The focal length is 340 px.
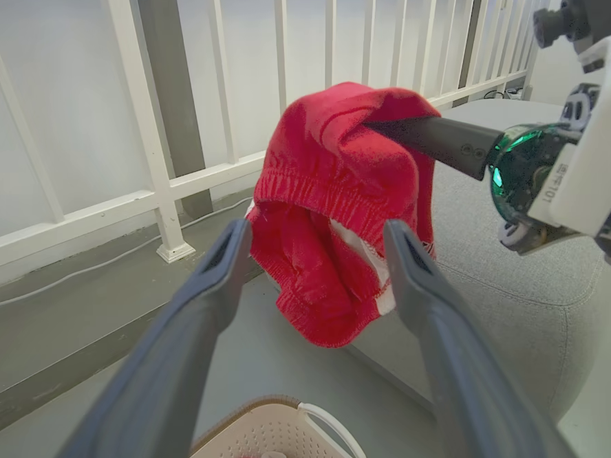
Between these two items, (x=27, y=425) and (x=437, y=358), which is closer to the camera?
(x=437, y=358)

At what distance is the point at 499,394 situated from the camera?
0.199 feet

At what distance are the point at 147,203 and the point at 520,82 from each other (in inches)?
104.18

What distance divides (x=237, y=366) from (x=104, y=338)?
0.253 m

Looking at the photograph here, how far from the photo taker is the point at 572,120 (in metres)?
0.136

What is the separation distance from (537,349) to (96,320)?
28.64 inches

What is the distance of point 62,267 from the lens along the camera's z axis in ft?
2.613

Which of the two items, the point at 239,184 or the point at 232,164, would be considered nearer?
the point at 232,164

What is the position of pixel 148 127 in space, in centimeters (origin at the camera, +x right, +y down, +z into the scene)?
(-32.0, -20.7, 67.1)

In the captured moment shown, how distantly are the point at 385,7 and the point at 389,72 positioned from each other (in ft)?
0.791

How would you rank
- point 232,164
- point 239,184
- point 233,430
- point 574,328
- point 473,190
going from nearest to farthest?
point 574,328 < point 233,430 < point 473,190 < point 232,164 < point 239,184

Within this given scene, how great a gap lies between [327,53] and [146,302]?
82.9 cm

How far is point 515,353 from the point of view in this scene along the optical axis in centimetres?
38.2

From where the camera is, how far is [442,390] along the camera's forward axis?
0.071 metres

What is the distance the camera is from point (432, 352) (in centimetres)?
7.7

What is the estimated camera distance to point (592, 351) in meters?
0.379

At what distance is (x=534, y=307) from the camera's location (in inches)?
14.70

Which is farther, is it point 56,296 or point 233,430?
point 56,296

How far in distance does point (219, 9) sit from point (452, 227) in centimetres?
64.9

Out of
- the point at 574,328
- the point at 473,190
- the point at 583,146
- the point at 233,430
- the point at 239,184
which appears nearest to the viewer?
the point at 583,146

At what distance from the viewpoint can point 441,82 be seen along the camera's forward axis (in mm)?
1628

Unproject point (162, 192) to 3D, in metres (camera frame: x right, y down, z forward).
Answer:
(-0.318, -0.081, 0.745)

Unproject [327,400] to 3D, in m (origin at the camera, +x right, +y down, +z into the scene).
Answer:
(0.040, 0.303, 0.607)
